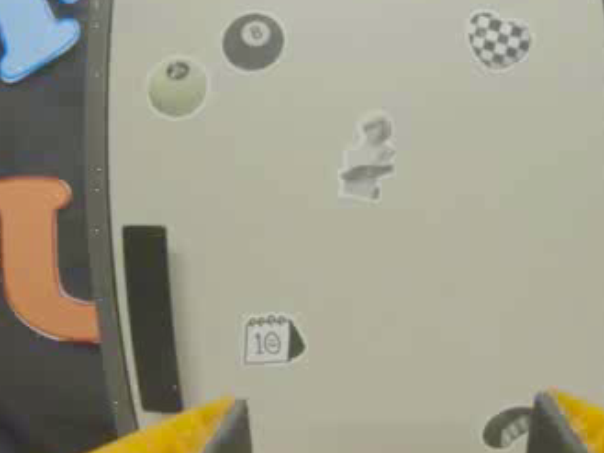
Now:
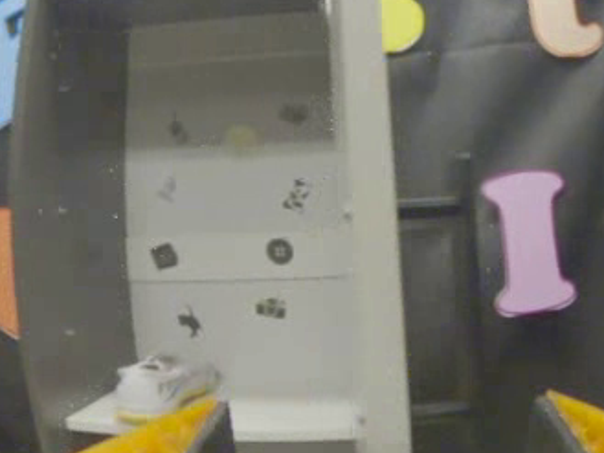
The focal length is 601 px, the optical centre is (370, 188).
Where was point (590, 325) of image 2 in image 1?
out of view
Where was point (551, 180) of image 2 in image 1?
out of view
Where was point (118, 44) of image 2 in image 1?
out of view
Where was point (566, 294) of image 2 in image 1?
out of view
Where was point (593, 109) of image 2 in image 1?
out of view
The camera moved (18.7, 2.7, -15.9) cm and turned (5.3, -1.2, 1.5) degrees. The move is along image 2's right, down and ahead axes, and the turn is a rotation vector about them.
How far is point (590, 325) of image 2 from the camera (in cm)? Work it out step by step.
Same point in image 1: out of view, so can't triangulate
Depth ≈ 107.7 cm
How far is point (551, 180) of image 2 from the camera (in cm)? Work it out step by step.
Same point in image 1: out of view, so can't triangulate
Depth ≈ 109.5 cm
